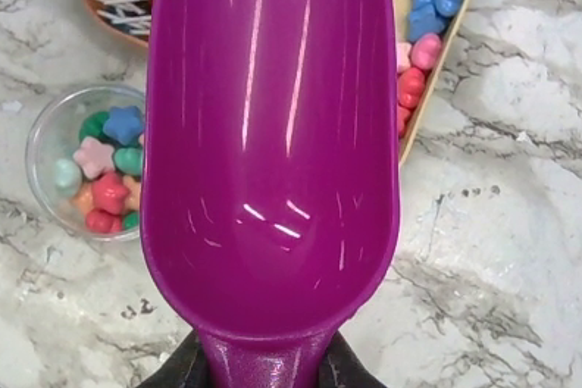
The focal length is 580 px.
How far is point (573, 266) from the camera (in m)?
0.363
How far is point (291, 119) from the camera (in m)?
0.147
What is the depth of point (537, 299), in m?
0.363
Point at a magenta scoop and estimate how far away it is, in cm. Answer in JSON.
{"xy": [271, 185], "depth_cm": 14.5}
